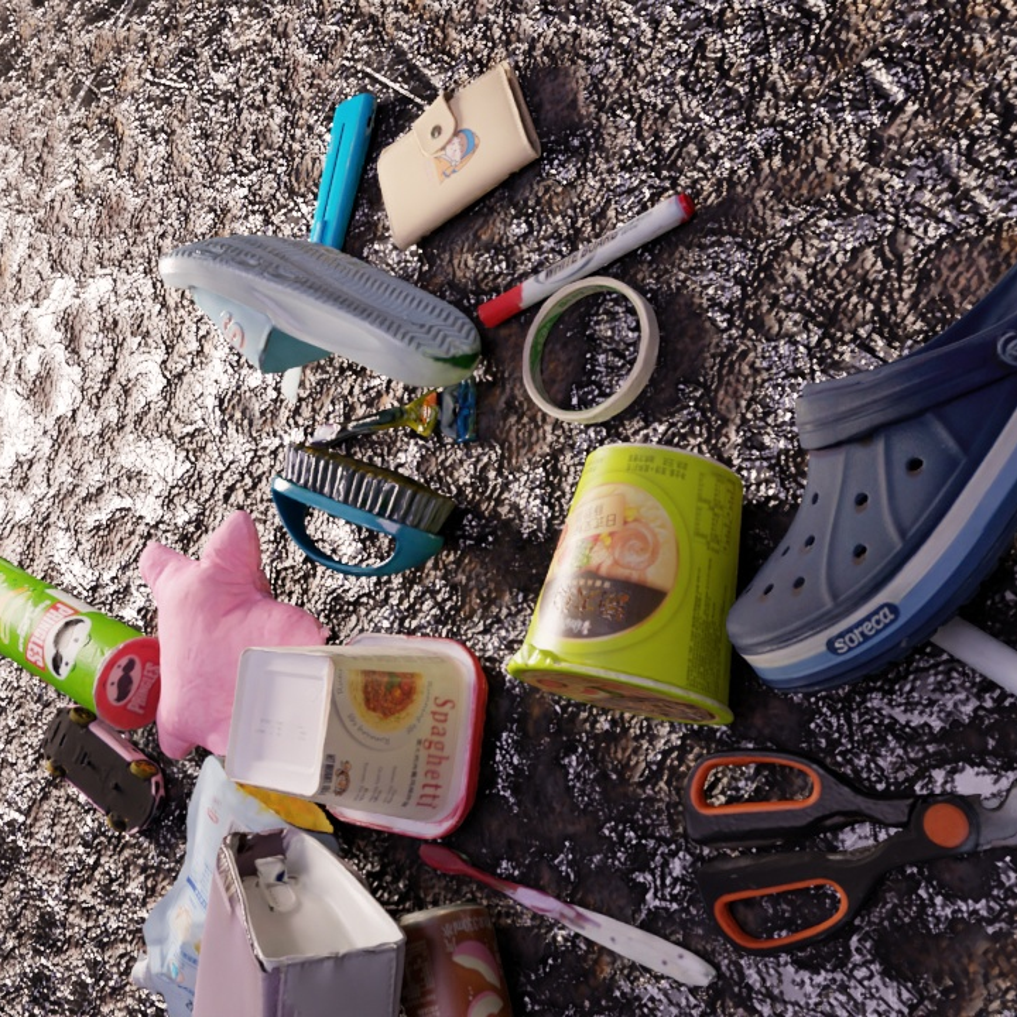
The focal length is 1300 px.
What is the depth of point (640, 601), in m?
0.599
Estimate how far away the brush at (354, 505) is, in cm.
82.7
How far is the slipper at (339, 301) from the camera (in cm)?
85.7
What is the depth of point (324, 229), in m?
0.916
